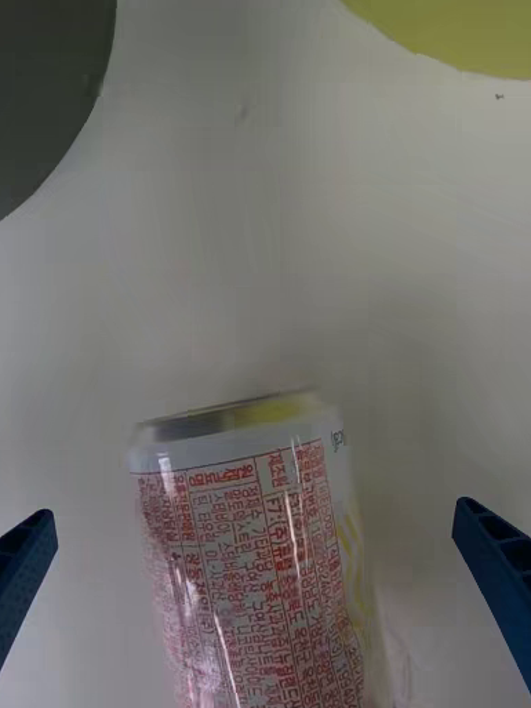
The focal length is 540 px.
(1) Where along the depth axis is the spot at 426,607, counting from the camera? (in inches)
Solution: 5.9 in
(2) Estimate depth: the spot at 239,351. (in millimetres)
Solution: 158 mm
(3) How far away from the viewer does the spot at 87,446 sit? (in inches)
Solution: 6.4 in
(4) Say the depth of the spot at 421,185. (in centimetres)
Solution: 15.3 cm
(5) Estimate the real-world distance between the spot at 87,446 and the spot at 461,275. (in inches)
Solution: 4.7 in
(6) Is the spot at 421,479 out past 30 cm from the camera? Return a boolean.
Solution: False
